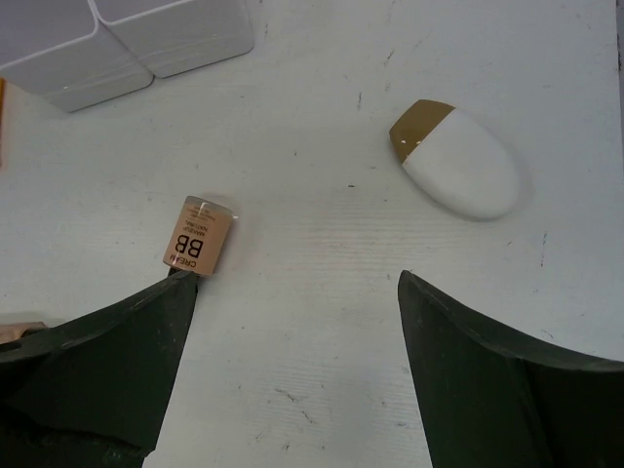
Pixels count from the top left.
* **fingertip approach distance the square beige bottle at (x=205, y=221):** 10 cm
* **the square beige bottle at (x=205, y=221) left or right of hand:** Left
